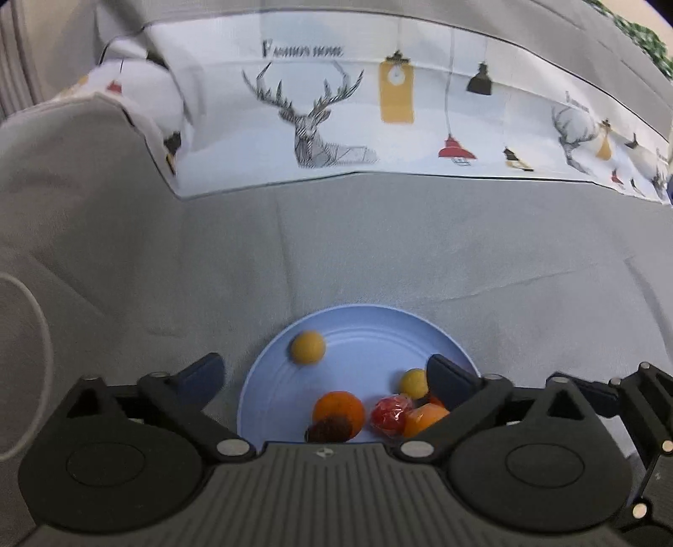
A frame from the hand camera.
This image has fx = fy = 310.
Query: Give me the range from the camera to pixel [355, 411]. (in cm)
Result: 22.5
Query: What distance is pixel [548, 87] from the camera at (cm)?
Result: 44.0
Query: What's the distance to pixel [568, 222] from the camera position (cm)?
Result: 43.4
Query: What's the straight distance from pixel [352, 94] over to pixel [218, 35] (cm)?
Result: 24.2
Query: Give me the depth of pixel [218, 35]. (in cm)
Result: 34.4
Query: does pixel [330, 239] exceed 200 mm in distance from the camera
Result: Yes
